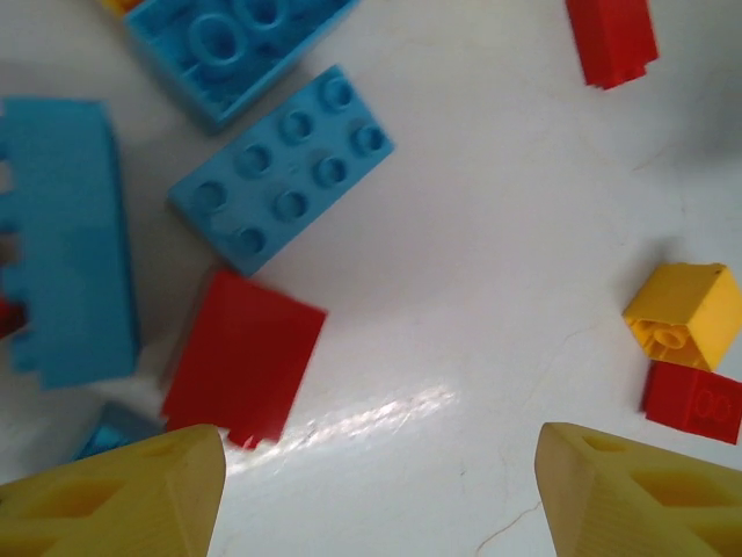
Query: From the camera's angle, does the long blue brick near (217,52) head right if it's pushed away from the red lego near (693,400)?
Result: no
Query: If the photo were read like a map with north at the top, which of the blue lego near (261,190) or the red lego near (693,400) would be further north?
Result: the blue lego
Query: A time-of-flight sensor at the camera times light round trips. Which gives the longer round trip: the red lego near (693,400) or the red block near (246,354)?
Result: the red lego
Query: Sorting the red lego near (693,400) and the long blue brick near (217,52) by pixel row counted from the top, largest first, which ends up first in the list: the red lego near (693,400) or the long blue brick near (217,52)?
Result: the red lego
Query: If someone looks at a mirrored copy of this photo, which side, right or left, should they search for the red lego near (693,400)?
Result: left
